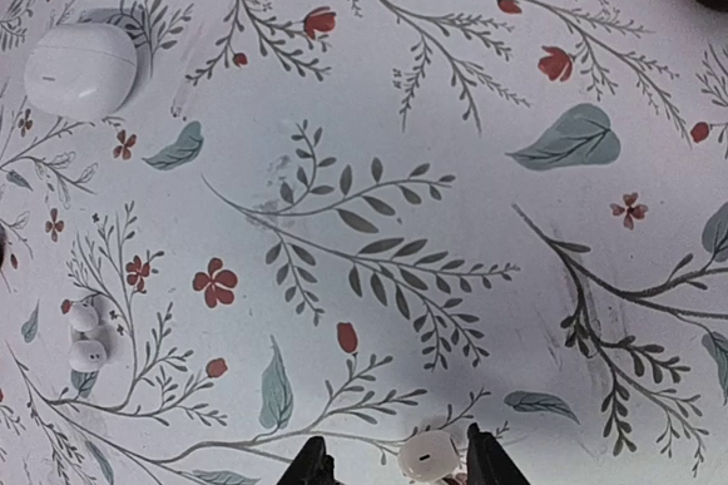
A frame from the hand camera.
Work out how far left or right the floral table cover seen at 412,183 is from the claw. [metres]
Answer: right 0.004 m
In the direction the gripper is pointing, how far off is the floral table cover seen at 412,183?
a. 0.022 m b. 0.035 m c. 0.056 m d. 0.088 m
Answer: c.
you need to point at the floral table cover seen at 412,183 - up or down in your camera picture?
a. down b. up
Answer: b.
